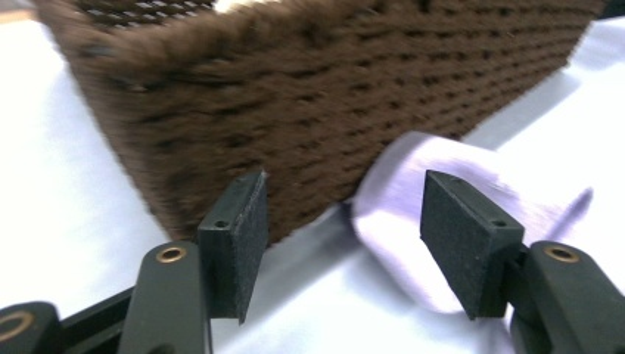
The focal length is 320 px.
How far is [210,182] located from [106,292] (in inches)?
3.75

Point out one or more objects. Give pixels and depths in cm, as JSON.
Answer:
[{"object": "lilac cloth", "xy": [411, 183], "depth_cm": 16.5}, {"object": "woven basket", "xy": [310, 95], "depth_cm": 11.6}]

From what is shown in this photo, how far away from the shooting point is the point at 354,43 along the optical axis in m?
0.11

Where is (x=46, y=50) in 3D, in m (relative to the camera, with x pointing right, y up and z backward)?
(-0.247, 0.117, -0.295)

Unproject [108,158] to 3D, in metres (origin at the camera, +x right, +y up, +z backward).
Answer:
(-0.136, 0.012, -0.211)

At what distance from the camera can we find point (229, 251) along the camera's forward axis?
6.9cm

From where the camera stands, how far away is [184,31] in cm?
7.7

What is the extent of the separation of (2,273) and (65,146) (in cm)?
9.1

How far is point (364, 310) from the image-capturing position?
0.508 ft

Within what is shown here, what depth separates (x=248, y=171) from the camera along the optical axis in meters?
0.11

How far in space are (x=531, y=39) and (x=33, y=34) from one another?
435mm

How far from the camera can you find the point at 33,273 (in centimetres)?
15.9

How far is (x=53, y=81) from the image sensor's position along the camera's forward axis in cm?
26.4

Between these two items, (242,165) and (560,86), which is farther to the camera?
(560,86)

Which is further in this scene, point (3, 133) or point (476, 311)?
point (3, 133)

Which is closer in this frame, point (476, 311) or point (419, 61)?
point (476, 311)

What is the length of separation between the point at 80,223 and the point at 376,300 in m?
0.17

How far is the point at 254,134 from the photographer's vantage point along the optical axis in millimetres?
111
